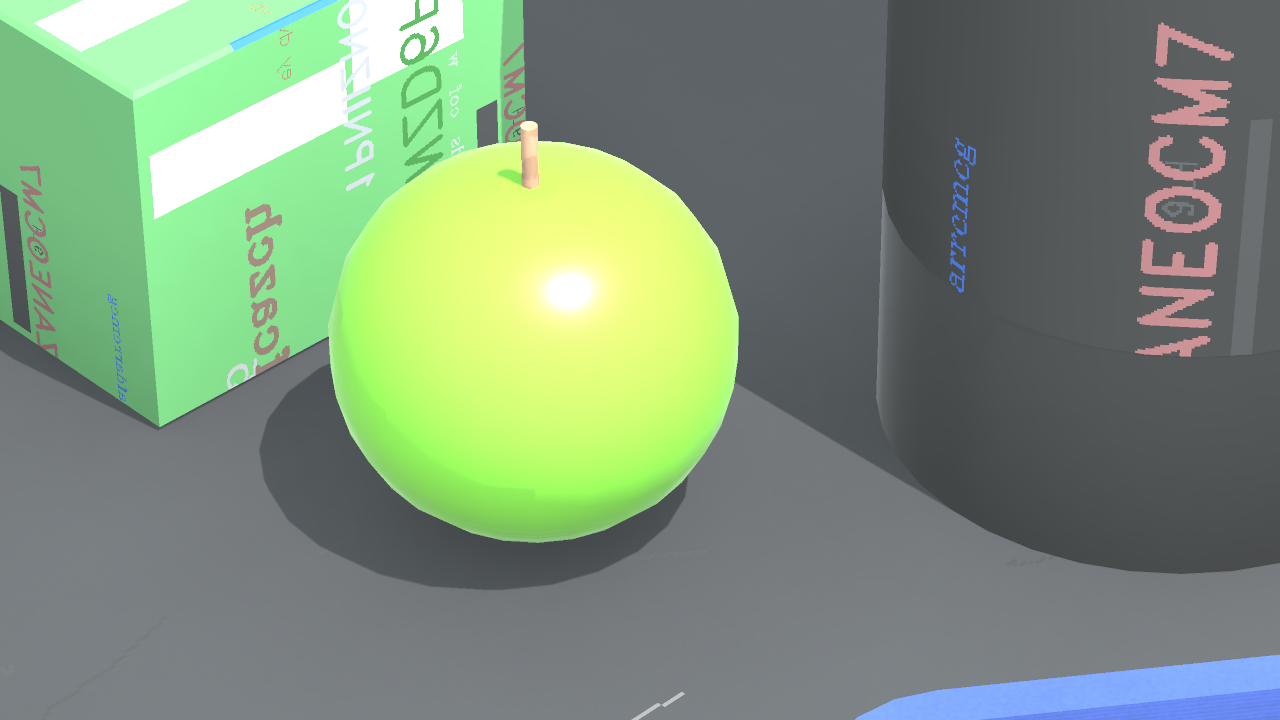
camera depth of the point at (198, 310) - 71.5cm
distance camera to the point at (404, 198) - 68.1cm
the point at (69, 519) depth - 70.3cm
